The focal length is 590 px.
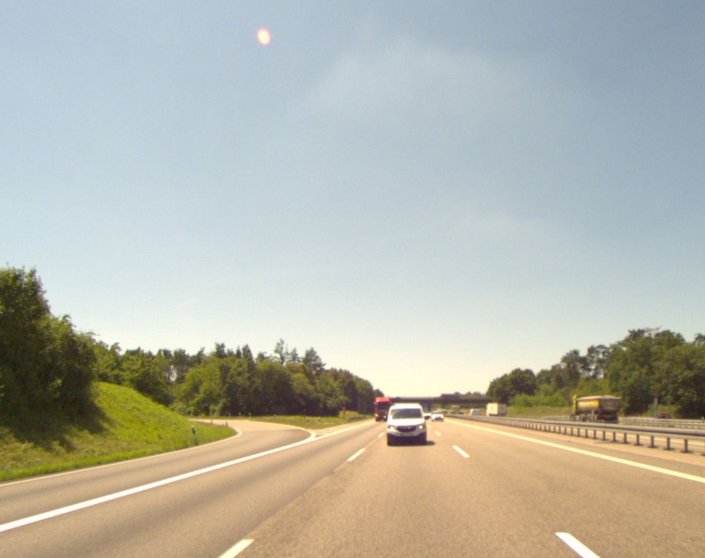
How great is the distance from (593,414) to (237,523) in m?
62.5

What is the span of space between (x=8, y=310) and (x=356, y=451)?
1522cm

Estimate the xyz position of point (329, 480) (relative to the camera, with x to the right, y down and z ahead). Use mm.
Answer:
(-526, 4790, 13653)

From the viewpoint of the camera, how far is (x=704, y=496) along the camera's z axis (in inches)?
371

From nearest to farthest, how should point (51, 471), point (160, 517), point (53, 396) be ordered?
point (160, 517) < point (51, 471) < point (53, 396)

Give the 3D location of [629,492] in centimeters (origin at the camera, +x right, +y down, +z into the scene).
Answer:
(522, 393, 1012)

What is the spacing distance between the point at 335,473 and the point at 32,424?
15.8 metres

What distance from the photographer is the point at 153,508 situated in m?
10.2

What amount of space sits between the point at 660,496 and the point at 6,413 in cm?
2377

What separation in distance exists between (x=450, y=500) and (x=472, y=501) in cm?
44

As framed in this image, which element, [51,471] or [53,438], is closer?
[51,471]

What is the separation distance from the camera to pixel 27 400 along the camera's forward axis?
25.9 m

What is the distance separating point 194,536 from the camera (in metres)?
7.76

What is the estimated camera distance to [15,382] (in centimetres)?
2543

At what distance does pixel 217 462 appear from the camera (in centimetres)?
1981

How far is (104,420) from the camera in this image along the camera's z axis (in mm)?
32180

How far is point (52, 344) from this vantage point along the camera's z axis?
96.2 ft

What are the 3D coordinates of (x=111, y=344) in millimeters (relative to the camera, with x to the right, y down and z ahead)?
(-29663, 8727, 77648)

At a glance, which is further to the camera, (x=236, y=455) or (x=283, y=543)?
(x=236, y=455)

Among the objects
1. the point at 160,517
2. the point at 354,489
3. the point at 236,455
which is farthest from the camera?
the point at 236,455

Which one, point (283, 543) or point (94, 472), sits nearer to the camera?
point (283, 543)

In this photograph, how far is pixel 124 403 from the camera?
39946mm

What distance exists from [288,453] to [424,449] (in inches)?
215
